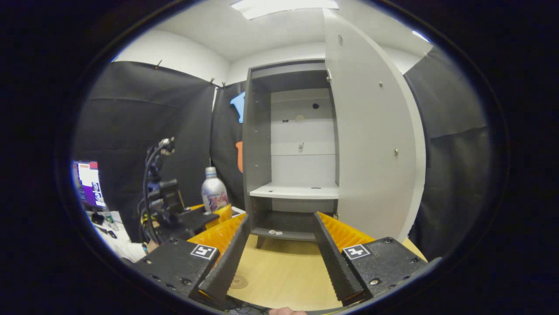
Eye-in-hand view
1. how far is the point at (270, 127) from the point at (236, 126) in real life
Tell me briefly.
I get 47.3cm.
2. In this picture, how far from the camera is the point at (236, 126)? Tell me briefly.
Roughly 106.6cm.
3. Quick one: depth of the point at (341, 255)? Tell me briefly.
Somewhere near 6.6cm.
4. Range to the point at (207, 224)? Tell me briefly.
The depth is 13.8cm.
5. The point at (285, 57) is it farther from camera than the point at (270, 127)? Reply YES or NO.
YES
6. Estimate the distance between the camera and the point at (270, 58). Tell me briefly.
Close to 116.0cm.
